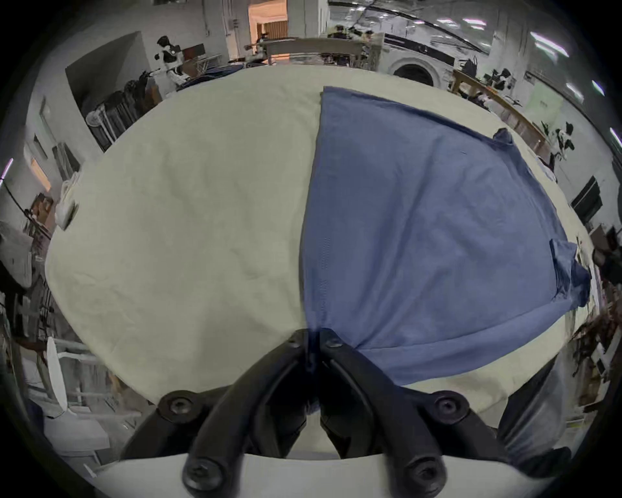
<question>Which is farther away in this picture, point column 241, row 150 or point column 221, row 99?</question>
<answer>point column 221, row 99</answer>
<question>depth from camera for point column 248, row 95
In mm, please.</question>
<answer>306mm</answer>
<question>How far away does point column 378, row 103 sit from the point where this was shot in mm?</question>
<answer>284mm</answer>
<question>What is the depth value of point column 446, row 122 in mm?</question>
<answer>270mm</answer>
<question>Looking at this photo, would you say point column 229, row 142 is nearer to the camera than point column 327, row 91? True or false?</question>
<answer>true</answer>
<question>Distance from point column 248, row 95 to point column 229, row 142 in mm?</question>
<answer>232mm</answer>
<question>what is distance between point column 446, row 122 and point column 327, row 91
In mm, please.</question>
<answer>269mm</answer>
